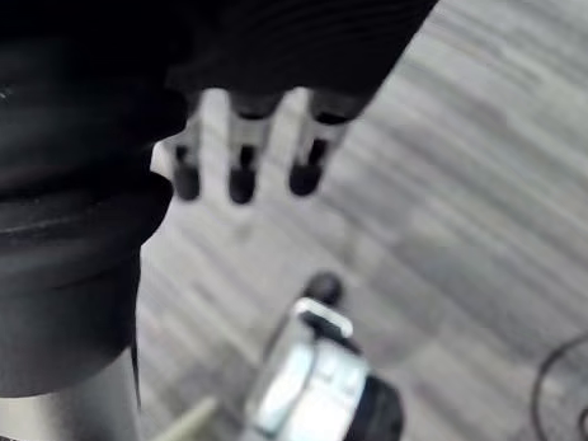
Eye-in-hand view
Prompt: Looking at this photo, is point (233, 366) or point (90, 305) farther from where the picture was taken?
Response: Point (233, 366).

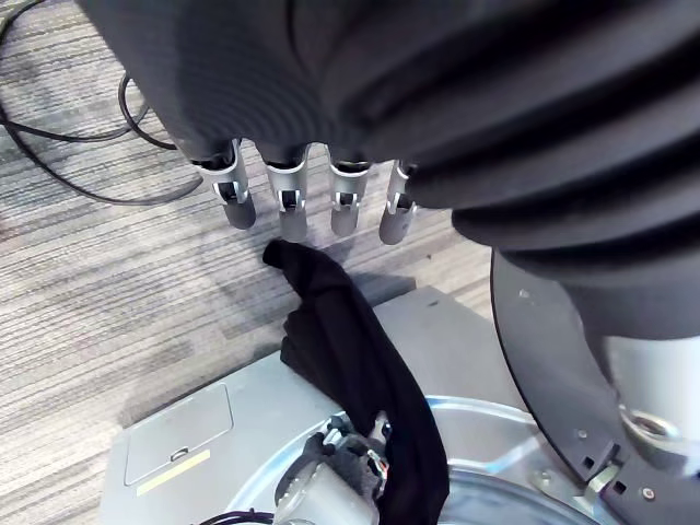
Prompt: Looking at this photo, is point (318, 382) or point (340, 489) farther from where the picture was taken?
Response: Point (318, 382).

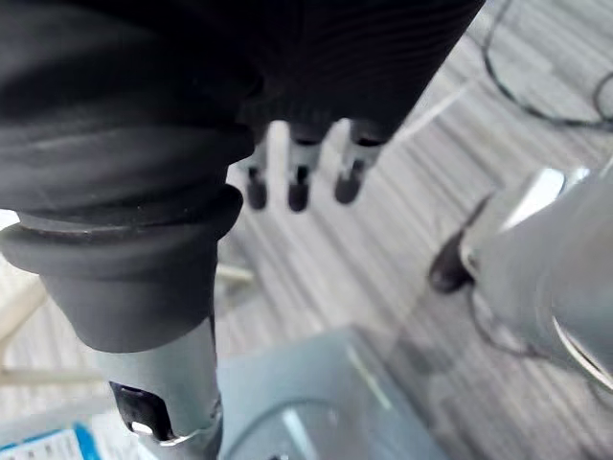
Prompt: Looking at this photo, is point (109, 354) or point (124, 96) farther from where the picture was taken?
Response: Point (109, 354).

